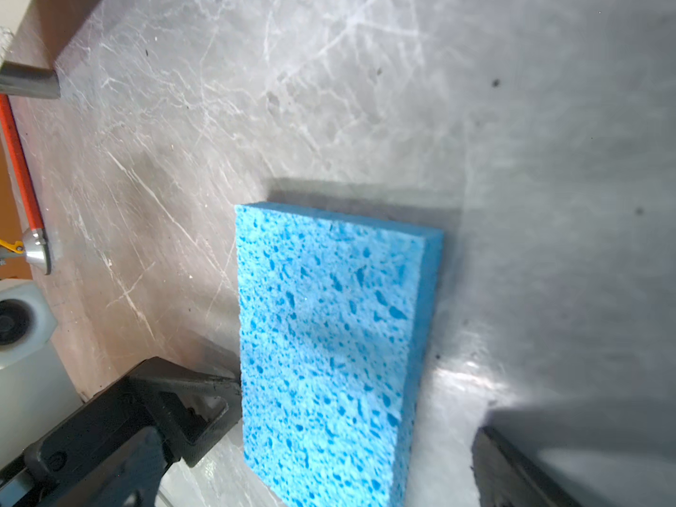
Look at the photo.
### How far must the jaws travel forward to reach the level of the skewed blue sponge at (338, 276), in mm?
about 28 mm

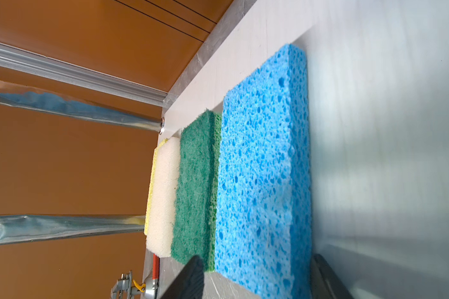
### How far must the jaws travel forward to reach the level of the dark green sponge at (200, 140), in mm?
about 111 mm

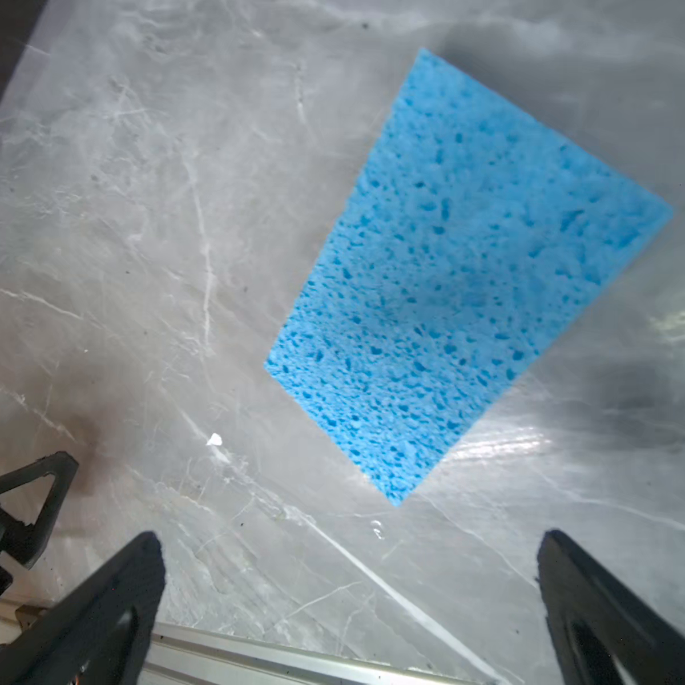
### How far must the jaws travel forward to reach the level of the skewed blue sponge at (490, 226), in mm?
about 51 mm

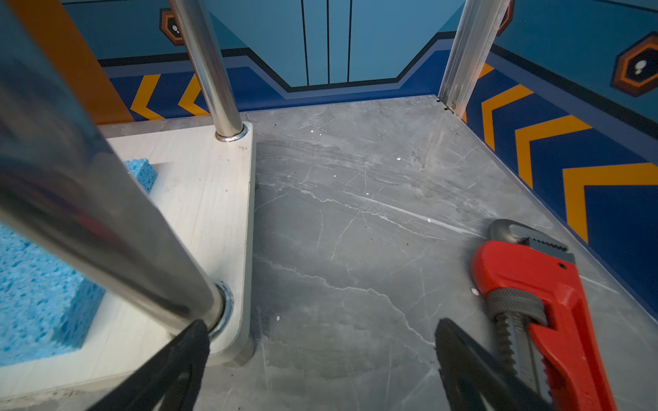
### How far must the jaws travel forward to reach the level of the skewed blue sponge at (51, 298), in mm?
about 16 mm

